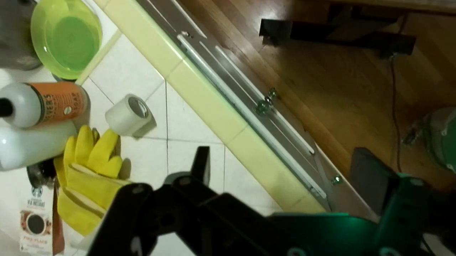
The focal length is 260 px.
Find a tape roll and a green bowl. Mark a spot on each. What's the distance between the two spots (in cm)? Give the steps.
Tape roll: pixel (128, 113), depth ≈ 42.7 cm
Green bowl: pixel (71, 41), depth ≈ 61.5 cm
Offset in the image plane ≈ 27.5 cm
Depth offset = 61.5 - 42.7 = 18.8 cm
Straight-line distance = sqrt(offset in the image plane^2 + depth offset^2) = sqrt(27.5^2 + 18.8^2) = 33.3 cm
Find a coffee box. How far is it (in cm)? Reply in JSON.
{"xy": [36, 224], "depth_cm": 55.2}
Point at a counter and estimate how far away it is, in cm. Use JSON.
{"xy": [192, 122], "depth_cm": 46.4}
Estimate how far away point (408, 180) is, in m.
0.118
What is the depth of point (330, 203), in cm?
51.8
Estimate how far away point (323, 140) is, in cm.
132.3
